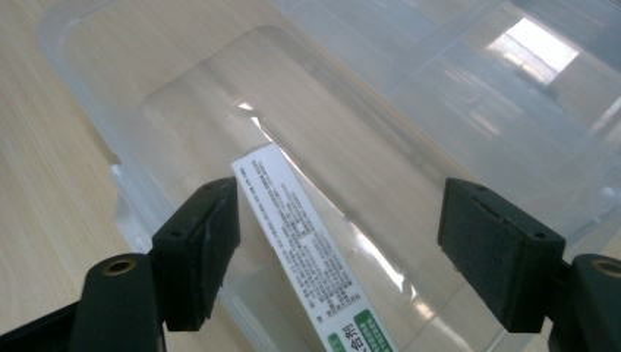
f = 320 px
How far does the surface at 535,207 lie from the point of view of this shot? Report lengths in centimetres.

25.1 cm.

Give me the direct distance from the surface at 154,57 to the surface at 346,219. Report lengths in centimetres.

25.0 cm.

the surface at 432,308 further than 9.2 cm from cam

Yes.

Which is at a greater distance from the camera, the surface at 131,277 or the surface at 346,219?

The surface at 346,219.

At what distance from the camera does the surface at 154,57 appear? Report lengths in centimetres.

32.0 cm.

